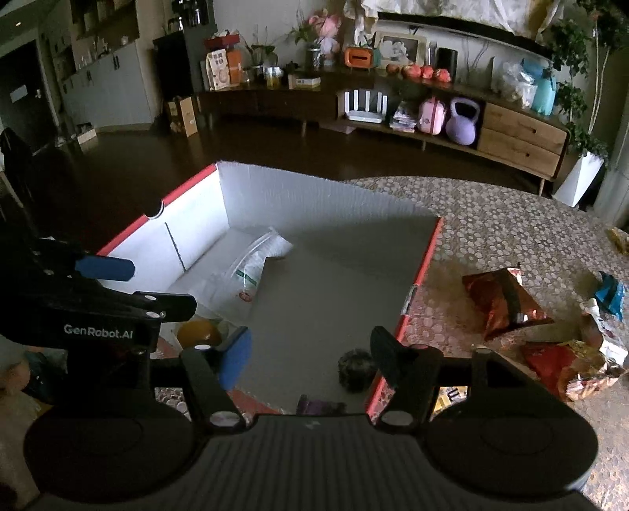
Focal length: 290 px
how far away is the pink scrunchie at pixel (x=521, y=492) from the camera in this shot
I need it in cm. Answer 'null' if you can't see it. null
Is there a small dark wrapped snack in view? Yes
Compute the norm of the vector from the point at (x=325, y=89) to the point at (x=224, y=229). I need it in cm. 158.5 centimeters
